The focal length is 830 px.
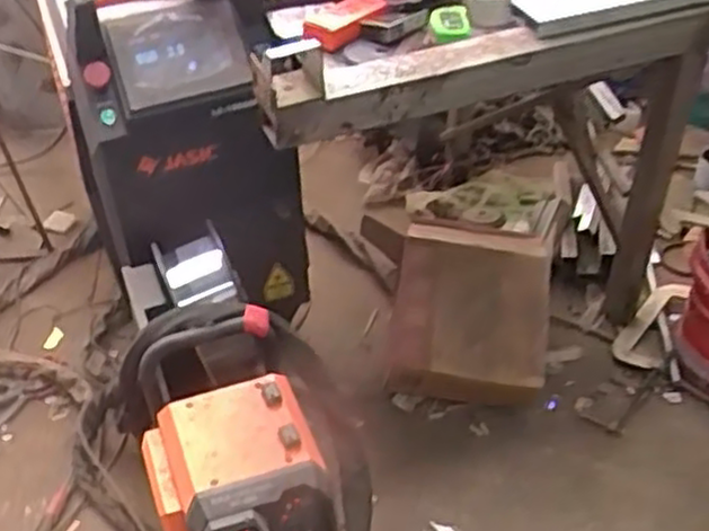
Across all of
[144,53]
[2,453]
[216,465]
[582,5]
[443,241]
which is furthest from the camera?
[443,241]

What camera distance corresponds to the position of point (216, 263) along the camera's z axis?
143.9cm

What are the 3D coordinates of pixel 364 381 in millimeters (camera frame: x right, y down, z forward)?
(18, 242, 1727)

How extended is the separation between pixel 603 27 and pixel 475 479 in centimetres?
80.9

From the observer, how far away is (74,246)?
2.220m

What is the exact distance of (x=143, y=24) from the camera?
4.804ft

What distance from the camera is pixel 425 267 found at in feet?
5.897

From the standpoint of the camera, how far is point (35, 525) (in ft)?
4.727

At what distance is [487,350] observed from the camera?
163.4 centimetres

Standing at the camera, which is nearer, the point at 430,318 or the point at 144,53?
the point at 144,53

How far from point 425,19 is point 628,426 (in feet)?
2.871

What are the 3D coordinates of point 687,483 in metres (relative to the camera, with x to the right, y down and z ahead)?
(0.609, 0.407, 1.592)

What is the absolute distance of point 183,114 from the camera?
4.822 ft

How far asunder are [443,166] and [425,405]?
0.892 metres

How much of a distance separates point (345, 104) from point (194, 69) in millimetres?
510

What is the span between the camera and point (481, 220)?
2.098 meters

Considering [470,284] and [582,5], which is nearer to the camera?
[582,5]

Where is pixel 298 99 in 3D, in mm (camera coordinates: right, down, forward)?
(-75, -208, 1089)

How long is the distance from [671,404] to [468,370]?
1.479 feet

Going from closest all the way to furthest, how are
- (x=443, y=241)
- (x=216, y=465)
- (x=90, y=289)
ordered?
(x=216, y=465), (x=443, y=241), (x=90, y=289)

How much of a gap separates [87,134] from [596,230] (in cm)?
133.6

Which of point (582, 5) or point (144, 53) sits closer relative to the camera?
point (582, 5)

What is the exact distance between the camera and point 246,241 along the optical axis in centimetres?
166.4
